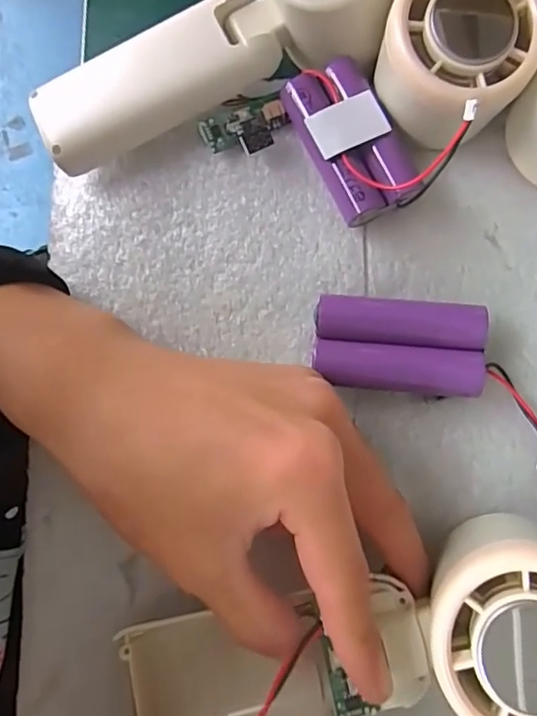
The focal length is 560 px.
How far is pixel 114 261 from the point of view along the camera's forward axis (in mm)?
245

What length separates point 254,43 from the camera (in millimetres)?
217

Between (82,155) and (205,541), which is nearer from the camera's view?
(205,541)

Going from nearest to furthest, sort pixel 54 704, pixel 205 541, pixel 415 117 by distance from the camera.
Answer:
pixel 205 541, pixel 415 117, pixel 54 704

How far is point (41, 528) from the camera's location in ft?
0.765

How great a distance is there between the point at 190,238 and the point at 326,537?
138 mm

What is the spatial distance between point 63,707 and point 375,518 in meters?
0.135

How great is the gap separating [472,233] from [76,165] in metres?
0.172

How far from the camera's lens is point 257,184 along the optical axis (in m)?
0.238

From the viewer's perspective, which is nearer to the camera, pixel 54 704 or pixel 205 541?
pixel 205 541

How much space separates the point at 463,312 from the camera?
0.209 metres

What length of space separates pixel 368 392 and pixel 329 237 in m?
0.067

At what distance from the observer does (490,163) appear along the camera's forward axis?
227 mm

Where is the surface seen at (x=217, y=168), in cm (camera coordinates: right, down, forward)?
(-2.1, -8.4, 24.1)

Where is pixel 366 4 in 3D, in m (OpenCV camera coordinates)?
(0.038, -0.136, 0.197)

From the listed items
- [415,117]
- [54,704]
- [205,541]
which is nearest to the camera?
[205,541]

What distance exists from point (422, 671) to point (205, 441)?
107mm

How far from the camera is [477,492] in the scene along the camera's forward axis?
8.57 inches

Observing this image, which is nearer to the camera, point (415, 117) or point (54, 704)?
point (415, 117)

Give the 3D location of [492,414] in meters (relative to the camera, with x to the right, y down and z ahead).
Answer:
(0.091, 0.022, 0.219)

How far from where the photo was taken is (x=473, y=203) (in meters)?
0.226

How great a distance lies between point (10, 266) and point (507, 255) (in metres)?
0.194

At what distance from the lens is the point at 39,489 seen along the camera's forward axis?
235mm
